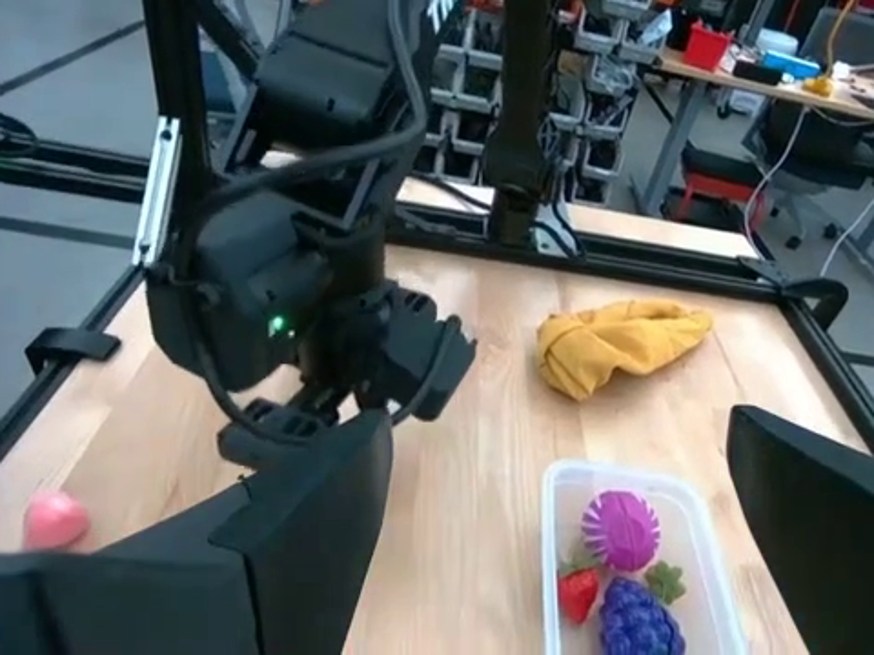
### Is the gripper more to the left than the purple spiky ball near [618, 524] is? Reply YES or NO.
YES

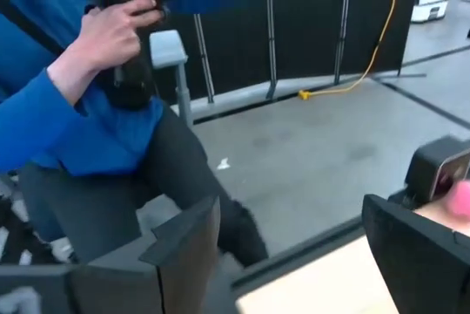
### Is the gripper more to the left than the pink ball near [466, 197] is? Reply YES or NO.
YES

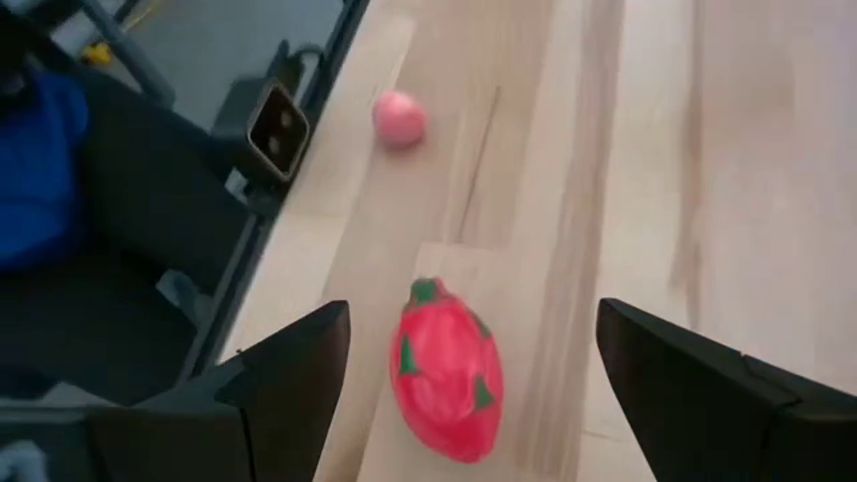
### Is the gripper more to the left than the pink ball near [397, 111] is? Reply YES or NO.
NO

